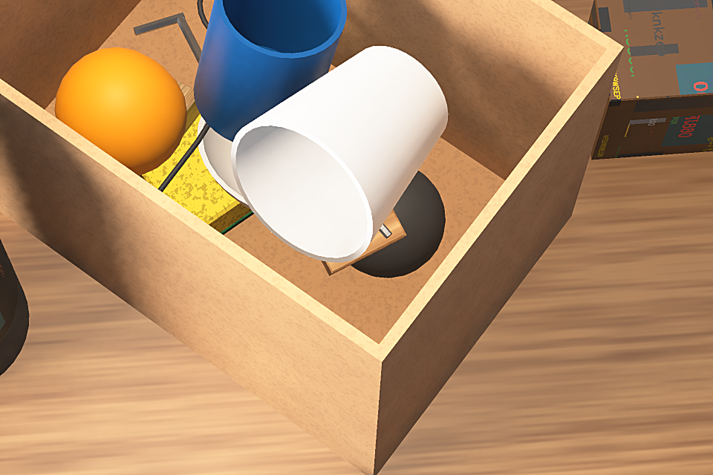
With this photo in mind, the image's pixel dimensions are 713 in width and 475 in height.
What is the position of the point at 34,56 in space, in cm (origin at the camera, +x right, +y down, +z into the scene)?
(-18.5, -10.4, 109.3)

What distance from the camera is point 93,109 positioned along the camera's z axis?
1.020 meters

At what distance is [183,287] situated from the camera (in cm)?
99.3

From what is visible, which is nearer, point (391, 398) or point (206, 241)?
point (206, 241)

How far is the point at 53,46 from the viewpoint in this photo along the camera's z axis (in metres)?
1.106

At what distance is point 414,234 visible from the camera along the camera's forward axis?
3.484 feet

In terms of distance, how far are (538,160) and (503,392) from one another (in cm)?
22.1

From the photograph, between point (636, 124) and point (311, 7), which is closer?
point (311, 7)

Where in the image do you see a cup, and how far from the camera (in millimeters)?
(362, 130), 907 millimeters

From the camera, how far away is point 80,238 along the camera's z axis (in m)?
1.052

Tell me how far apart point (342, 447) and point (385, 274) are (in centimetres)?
10.1

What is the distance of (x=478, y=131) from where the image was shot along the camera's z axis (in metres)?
1.103

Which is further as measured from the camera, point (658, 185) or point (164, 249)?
point (658, 185)

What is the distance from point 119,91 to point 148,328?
15.5 centimetres

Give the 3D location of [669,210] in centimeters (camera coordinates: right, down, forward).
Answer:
(18.6, -1.6, 113.4)

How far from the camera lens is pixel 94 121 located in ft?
3.348

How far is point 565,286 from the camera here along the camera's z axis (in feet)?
3.659

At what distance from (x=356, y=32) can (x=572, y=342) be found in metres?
0.219
